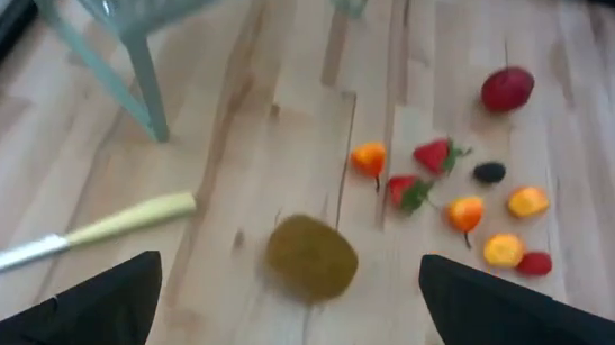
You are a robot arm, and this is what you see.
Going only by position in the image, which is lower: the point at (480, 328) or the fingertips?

the point at (480, 328)

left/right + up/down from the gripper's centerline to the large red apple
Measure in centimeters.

right by 25.2 centimetres, up by 4.1 centimetres

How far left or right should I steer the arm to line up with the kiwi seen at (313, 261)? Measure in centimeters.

right by 2.9 centimetres

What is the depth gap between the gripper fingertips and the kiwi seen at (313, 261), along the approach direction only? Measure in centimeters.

14.1 centimetres

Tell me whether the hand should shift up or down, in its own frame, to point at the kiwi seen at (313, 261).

down

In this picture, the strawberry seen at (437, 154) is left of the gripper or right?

right

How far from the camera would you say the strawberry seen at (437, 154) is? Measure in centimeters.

35.3 centimetres

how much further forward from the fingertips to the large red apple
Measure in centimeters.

30.6 centimetres

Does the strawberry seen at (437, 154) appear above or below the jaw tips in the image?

above

